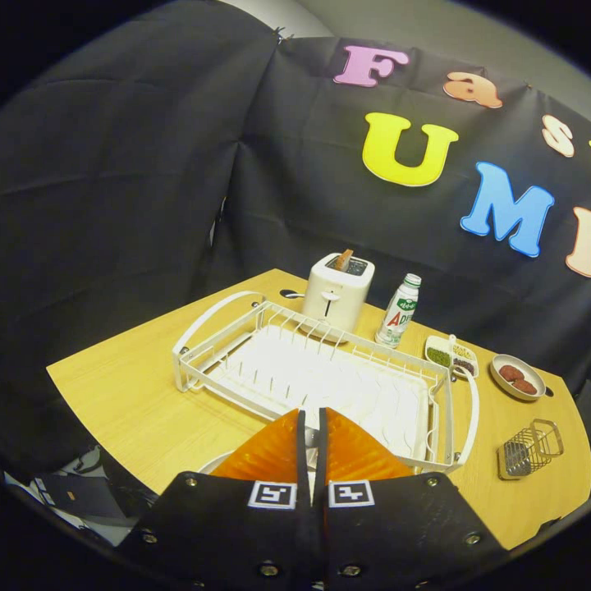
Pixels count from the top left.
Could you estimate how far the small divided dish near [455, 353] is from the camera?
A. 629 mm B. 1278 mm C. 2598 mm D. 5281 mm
A
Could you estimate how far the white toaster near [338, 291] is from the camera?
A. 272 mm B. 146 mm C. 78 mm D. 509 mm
D
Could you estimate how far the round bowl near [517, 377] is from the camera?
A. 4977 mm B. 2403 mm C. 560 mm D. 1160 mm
C
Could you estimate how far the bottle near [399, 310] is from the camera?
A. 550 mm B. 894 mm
A
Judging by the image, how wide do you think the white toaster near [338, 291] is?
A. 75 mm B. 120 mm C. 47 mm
B
